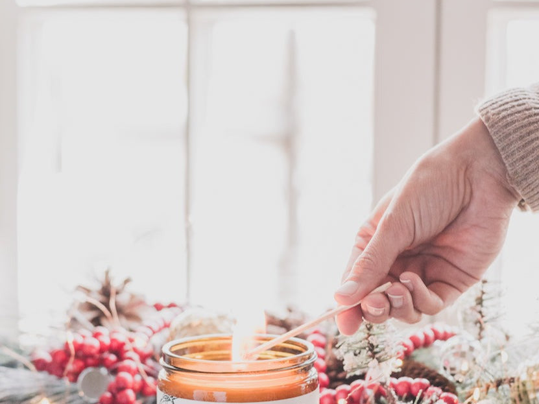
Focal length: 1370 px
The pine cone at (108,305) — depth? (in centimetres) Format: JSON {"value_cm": 100.5}
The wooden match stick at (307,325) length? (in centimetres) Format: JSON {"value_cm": 9.5}
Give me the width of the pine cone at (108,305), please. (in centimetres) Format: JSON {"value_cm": 5.8}
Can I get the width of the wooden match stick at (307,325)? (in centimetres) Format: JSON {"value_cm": 0.3}
